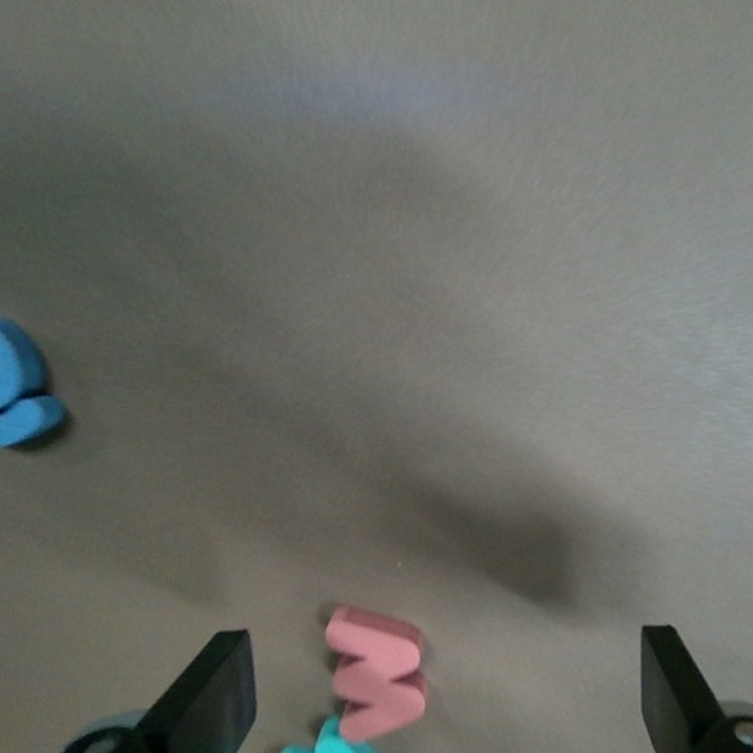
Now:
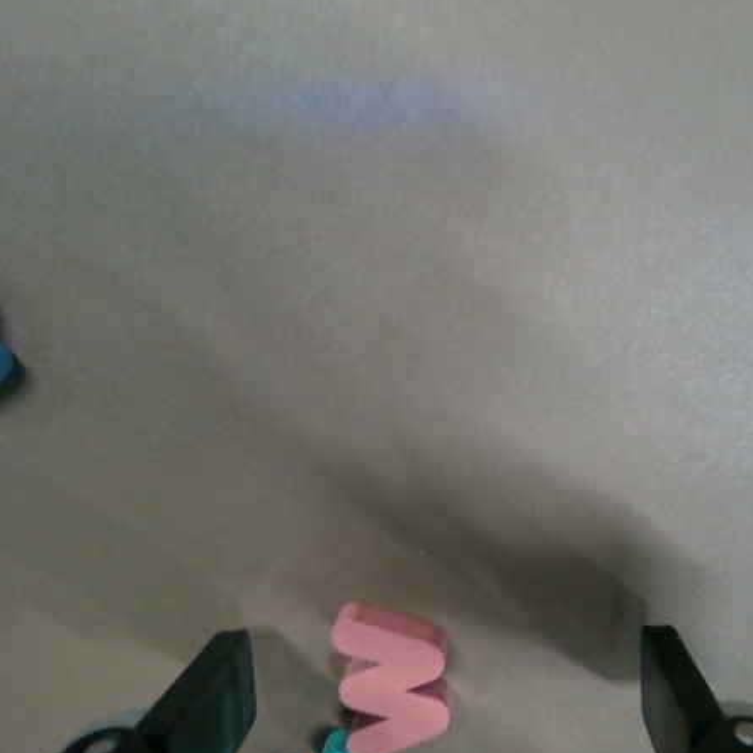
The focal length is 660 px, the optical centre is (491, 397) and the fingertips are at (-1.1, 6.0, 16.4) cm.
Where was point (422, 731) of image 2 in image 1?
[403, 716]
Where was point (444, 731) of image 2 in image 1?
[422, 716]
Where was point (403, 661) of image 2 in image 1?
[385, 656]
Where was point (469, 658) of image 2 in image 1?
[443, 652]
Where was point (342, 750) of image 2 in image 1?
[336, 733]
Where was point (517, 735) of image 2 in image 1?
[485, 718]
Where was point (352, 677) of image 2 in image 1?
[343, 670]
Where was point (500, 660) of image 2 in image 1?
[471, 651]
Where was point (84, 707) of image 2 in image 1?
[91, 701]
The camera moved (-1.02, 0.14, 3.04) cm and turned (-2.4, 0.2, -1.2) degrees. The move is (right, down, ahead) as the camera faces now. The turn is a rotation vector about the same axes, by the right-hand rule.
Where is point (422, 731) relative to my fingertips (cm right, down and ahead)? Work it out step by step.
In image 1: (403, 716)
Lens distortion: small
Without the rotation = (403, 716) rotated by (2.4, -0.2, 1.2) degrees = (396, 681)
Parallax in y = 681 - 731 = -50 px
Pixels from centre = 681 - 397 = 284 px
Depth = (focal length * move down - pixels from centre * move ahead) / parallax = (660 * 0.14 - 284 * 3.04) / (-50) = (92.4 - 863.36) / (-50) = -770.96 / (-50) = 15.4 cm
Right of the camera = (x - centre x) * depth / focal length = (422 - 491) * 15.4 / 660 = -1.6 cm
Down from the camera = (y - centre y) * depth / focal length = (731 - 397) * 15.4 / 660 = 7.8 cm
From the fingertips = (right, down, depth) - fingertips = (-1.6, 7.8, 15.4) - (-1.1, 6.0, 16.4) = (-0.5, 1.8, -1.0) cm
Between the fingers? maybe
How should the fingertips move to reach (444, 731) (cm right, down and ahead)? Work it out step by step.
In image 1: (422, 716)
Lens distortion: small
Without the rotation = (422, 716) rotated by (2.4, -0.2, 1.2) degrees = (415, 681)
Parallax in y = 681 - 731 = -50 px
Pixels from centre = 681 - 397 = 284 px
Depth = (focal length * move down - pixels from centre * move ahead) / parallax = (660 * 0.14 - 284 * 3.04) / (-50) = (92.4 - 863.36) / (-50) = -770.96 / (-50) = 15.4 cm
Right of the camera = (x - centre x) * depth / focal length = (444 - 491) * 15.4 / 660 = -1.1 cm
Down from the camera = (y - centre y) * depth / focal length = (731 - 397) * 15.4 / 660 = 7.8 cm
From the fingertips = (right, down, depth) - fingertips = (-1.1, 7.8, 15.4) - (-1.1, 6.0, 16.4) = (0.0, 1.8, -1.0) cm
Between the fingers? maybe
